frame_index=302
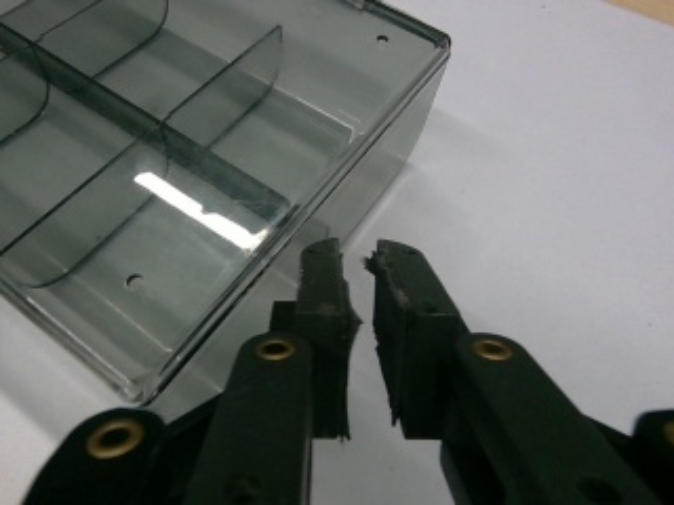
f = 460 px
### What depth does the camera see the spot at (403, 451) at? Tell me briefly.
Approximately 123 millimeters.

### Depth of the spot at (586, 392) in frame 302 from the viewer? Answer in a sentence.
The depth is 136 millimeters.

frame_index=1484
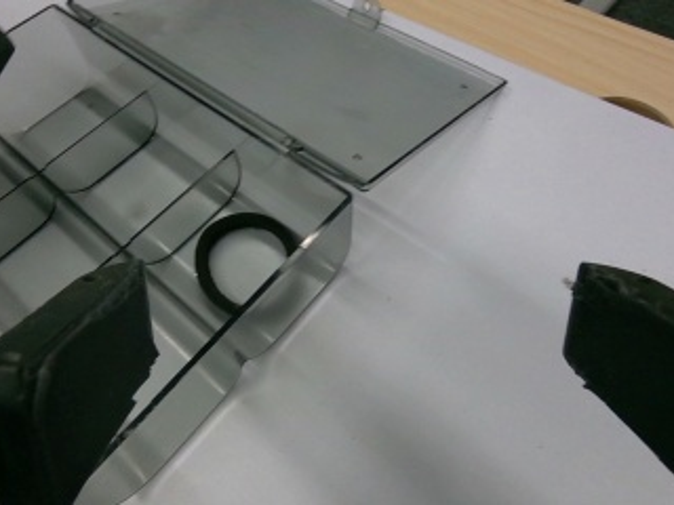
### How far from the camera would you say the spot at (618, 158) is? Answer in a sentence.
It's about 211 millimeters away.

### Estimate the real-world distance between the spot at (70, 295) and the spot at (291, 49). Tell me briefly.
220 millimeters or so.

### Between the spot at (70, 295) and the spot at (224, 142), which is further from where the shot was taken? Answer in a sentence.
It would be the spot at (224, 142).

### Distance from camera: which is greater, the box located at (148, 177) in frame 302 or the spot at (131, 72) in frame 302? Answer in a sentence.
That would be the spot at (131, 72) in frame 302.

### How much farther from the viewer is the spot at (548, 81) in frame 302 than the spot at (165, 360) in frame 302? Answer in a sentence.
My estimate is 118 millimeters.

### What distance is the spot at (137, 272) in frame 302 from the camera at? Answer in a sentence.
It's roughly 139 millimeters from the lens.

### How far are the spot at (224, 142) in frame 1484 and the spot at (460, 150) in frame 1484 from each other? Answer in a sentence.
That's roughly 113 millimeters.

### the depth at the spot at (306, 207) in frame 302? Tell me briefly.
Approximately 100 millimeters.

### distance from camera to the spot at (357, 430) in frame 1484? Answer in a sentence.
I'd say 160 millimeters.

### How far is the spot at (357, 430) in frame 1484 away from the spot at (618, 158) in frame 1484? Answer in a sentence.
The distance is about 167 millimeters.

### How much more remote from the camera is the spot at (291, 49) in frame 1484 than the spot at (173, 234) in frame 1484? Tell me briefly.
Looks like 58 millimeters.

